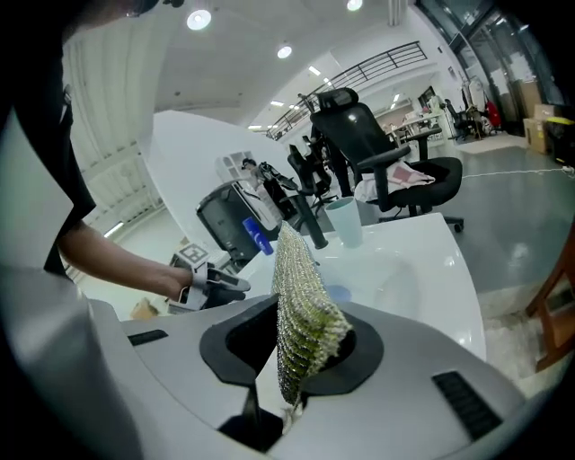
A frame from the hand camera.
From the viewpoint of this photo, the surface at (257, 145) is 3.4 metres away.
In this image, the depth of the surface at (192, 307) is roughly 0.2 metres.
In camera coordinates, the surface at (244, 158) has a depth of 2.9 metres.
The actual distance between the surface at (223, 262) and the surface at (244, 158) is close to 2.9 metres.
The estimated depth of the surface at (411, 234) from the camera is 0.3 metres.
From where the picture was taken, the surface at (366, 208) is about 1.6 metres away.
Along the camera's viewing axis, the surface at (223, 262) is 0.9 metres out.
From where the picture was taken, the surface at (226, 147) is about 2.7 metres away.
